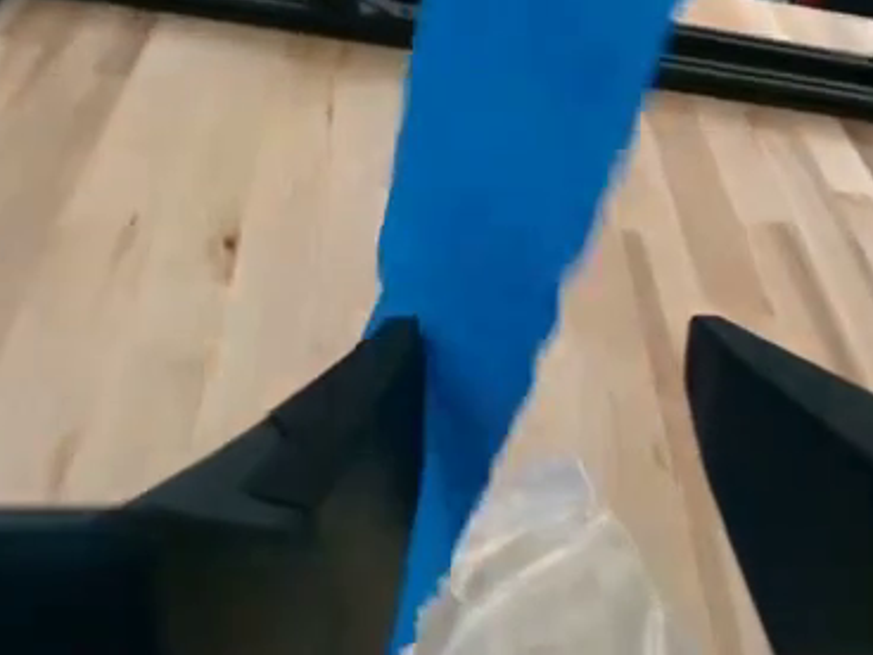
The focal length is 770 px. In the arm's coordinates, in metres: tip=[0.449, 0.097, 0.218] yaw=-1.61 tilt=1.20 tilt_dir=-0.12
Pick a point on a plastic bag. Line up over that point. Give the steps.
Plastic bag: at (549, 594)
Going straight down, the gripper lands: below the image
Gap right in the image ≈ 0.059 m
Gap up in the image ≈ 0.062 m
Image right, in the arm's axes = (cos(yaw), sin(yaw)) = (cos(-1.61), sin(-1.61)) = (-0.039, -0.999)
Image up, in the arm's axes = (-sin(yaw), cos(yaw)) = (0.999, -0.039)
Move = gap right × image right + gap up × image up = 0.059 × (-0.039, -0.999) + 0.062 × (0.999, -0.039) = (0.060, -0.061) m
New position = tip + move = (0.449, 0.097) + (0.060, -0.061) = (0.509, 0.036) m
Distance to move = √(0.060² + (-0.061)²) = 0.086 m
Lined up already (within 0.02 m)? 0.086 ≥ 0.02, so no
